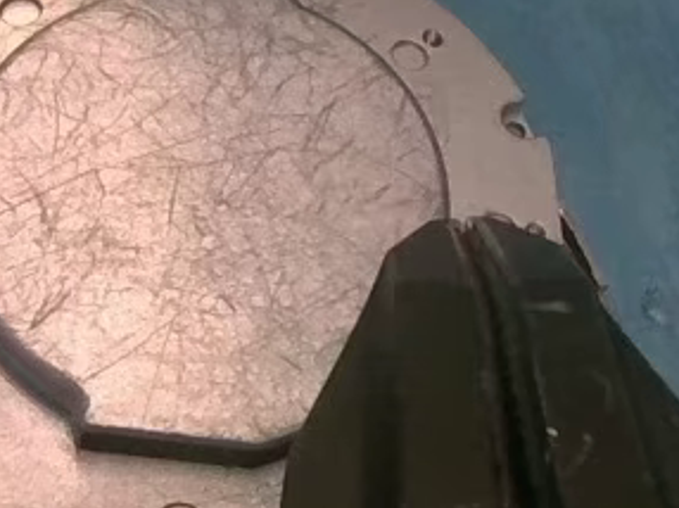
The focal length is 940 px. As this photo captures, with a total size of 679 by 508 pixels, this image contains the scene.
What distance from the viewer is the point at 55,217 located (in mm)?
97

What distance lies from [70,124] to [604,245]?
0.299 feet

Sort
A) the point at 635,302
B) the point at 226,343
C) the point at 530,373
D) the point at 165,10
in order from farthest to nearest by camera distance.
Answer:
the point at 635,302, the point at 165,10, the point at 226,343, the point at 530,373

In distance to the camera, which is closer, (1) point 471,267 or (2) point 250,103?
(1) point 471,267

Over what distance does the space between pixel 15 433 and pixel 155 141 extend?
3.4cm

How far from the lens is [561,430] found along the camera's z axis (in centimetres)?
6.5

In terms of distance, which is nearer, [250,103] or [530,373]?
[530,373]

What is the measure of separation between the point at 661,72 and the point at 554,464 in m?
0.13

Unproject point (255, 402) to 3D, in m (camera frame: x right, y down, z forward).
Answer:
(-0.008, 0.014, 0.089)

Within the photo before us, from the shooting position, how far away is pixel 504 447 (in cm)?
6.6

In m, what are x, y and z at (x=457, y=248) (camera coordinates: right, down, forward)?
(0.012, -0.001, 0.091)

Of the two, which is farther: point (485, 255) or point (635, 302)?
point (635, 302)

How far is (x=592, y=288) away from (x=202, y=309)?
3.8 centimetres

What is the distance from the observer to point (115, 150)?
102 millimetres

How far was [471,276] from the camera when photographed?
0.09 m

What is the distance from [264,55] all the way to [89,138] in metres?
0.02

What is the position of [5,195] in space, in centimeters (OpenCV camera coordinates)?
(-3.4, -0.6, 9.7)

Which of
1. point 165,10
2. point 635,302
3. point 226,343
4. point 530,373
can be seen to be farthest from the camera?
point 635,302

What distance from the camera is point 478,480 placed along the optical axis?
0.208 ft

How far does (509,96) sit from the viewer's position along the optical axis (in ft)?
0.37

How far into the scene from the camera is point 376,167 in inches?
4.17

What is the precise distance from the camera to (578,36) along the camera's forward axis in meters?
0.18

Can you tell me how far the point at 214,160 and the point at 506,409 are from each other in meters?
0.05
